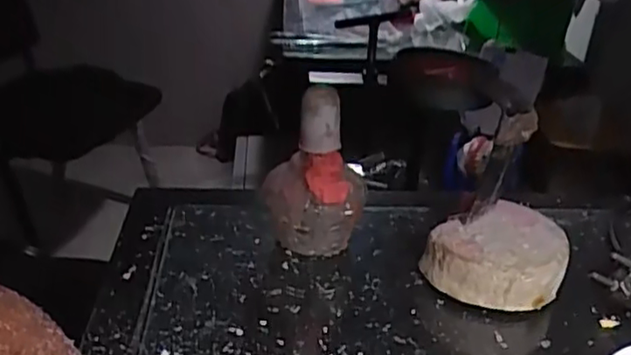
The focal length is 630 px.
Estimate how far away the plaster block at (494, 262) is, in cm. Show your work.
Edge pixels: (418, 261), (569, 261)
Physical size ≈ 10.2 cm
Size in the image = 569 − 418 = 151 px
Depth = focal length × physical size / size in the image = 630 × 10.2 / 151 = 42.6 cm
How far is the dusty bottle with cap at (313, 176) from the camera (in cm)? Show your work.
Edge pixels: (338, 94), (276, 238)
Physical size ≈ 11.2 cm
Size in the image = √((338 − 276)² + (238 − 94)²) = 157 px
Depth = focal length × physical size / size in the image = 630 × 11.2 / 157 = 44.9 cm
